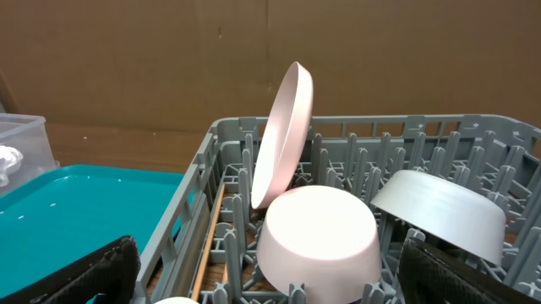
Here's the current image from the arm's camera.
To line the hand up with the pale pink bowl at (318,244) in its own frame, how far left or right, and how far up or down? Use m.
It's 0.039 m right and 0.087 m down in the gripper's frame.
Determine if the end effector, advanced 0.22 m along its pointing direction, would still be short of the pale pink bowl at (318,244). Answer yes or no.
No.
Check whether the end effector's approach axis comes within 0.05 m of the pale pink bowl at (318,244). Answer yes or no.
No.
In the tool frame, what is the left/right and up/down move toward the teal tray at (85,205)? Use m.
To line the gripper up with the teal tray at (85,205) in its own frame, it should move 0.280 m left and 0.177 m down.
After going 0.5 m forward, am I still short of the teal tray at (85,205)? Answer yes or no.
No.
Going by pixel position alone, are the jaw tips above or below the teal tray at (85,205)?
In the picture, the jaw tips are below the teal tray at (85,205).
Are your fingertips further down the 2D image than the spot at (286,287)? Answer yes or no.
No.
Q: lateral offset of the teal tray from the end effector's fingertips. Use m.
0.280 m left, roughly.
